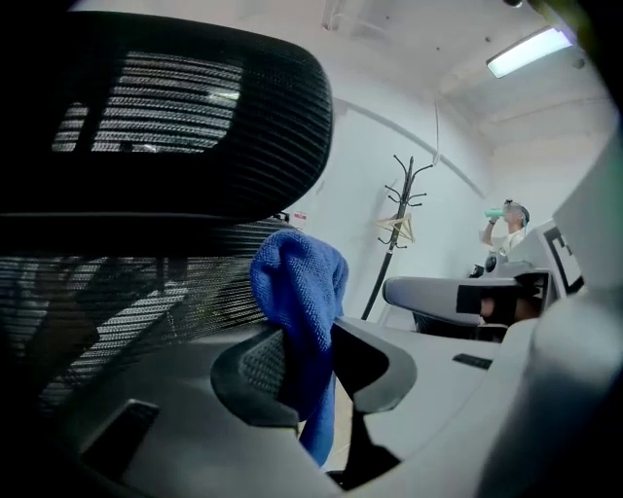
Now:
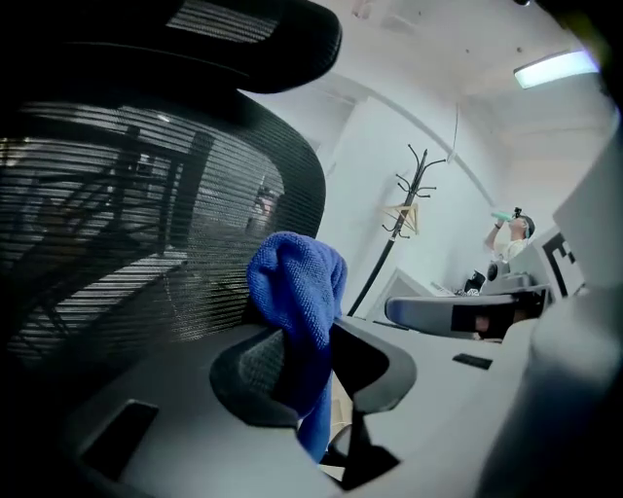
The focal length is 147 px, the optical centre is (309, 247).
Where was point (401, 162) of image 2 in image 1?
[388, 173]
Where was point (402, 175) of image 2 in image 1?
[391, 186]
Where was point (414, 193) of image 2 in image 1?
[405, 202]
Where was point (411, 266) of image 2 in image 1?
[411, 274]
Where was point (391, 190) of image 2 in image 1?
[383, 202]
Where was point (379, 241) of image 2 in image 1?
[377, 255]
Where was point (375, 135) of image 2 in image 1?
[360, 150]
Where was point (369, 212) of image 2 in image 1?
[363, 227]
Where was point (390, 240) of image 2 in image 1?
[388, 253]
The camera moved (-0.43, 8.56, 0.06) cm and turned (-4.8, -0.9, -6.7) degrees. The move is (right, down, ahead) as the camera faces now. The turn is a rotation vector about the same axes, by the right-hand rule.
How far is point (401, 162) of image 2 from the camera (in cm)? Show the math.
Match in image 1: (388, 173)
Lens distortion: too large to triangulate
Depth ≈ 106.9 cm
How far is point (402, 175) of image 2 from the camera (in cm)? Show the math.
Match in image 1: (391, 186)
Lens distortion: too large to triangulate
Depth ≈ 109.9 cm
